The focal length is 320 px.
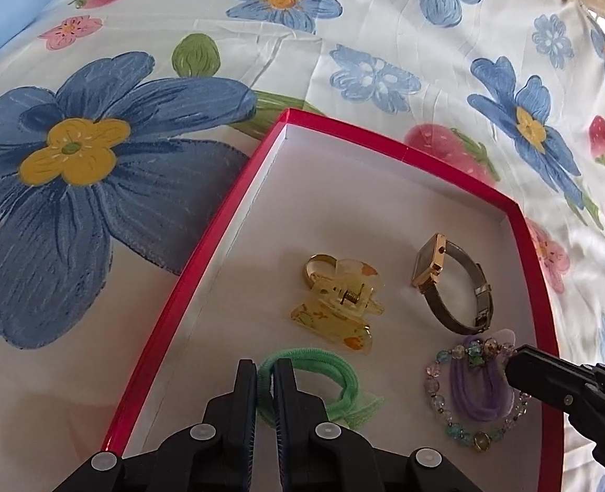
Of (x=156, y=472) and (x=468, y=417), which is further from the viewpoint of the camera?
(x=468, y=417)

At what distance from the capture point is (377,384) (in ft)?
0.466

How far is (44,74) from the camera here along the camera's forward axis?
0.694ft

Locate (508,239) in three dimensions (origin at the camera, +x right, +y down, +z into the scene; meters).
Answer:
(0.175, -0.011, 0.235)

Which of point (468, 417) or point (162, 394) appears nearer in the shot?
point (162, 394)

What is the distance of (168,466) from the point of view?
0.186 feet

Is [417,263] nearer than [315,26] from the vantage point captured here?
Yes

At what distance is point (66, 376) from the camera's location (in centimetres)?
10.2

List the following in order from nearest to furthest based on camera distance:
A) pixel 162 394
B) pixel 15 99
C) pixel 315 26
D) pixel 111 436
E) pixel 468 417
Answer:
pixel 111 436, pixel 162 394, pixel 468 417, pixel 15 99, pixel 315 26

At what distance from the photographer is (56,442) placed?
0.273ft

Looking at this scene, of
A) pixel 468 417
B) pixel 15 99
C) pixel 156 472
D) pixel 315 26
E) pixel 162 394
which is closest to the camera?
pixel 156 472

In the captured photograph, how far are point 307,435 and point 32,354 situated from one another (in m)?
0.125

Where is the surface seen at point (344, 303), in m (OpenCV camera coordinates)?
(0.019, 0.025, 0.139)

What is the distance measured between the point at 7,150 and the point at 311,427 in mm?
267

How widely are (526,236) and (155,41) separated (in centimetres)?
39.1

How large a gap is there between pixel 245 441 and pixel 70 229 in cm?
14.9

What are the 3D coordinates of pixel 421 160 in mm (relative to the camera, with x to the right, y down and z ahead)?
(96, -70, 242)

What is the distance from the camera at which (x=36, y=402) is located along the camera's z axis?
8.9 cm

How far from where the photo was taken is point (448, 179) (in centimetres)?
24.7

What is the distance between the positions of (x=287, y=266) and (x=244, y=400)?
3.63 inches

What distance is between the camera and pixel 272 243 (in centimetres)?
18.0

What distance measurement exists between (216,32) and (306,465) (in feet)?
1.223

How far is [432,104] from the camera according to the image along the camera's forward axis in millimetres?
340
